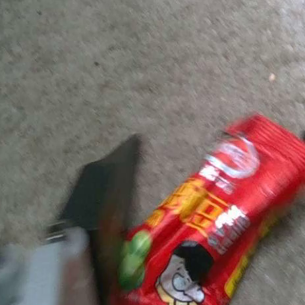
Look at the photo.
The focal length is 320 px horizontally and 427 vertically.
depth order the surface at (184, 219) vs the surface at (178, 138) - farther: surface at (178, 138)
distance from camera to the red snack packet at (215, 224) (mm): 110
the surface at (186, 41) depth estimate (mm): 156
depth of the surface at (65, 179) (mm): 142
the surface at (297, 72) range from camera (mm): 146
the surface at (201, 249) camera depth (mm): 109
